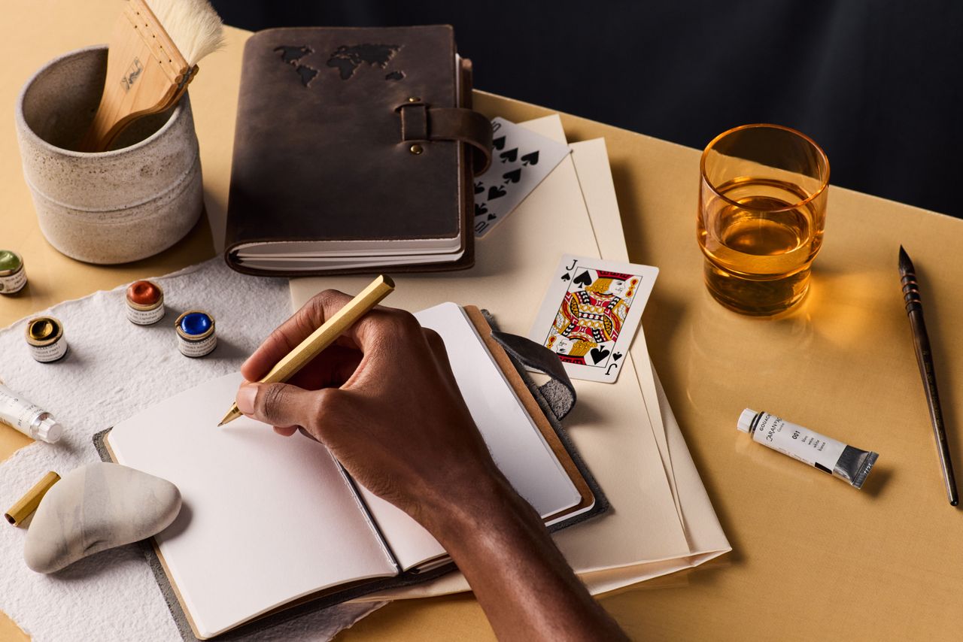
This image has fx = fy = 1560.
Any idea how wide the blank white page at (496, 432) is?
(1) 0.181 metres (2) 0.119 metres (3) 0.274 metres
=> 2
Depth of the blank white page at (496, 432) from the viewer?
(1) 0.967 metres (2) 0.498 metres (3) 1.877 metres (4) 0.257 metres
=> 1
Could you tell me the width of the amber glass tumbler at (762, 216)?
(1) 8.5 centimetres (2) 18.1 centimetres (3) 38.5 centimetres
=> 1
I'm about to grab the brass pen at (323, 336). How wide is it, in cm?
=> 1.2 centimetres
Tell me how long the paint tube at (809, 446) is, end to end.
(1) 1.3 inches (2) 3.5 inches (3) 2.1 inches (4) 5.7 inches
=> 2
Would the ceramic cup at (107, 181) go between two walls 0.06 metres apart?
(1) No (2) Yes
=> 1
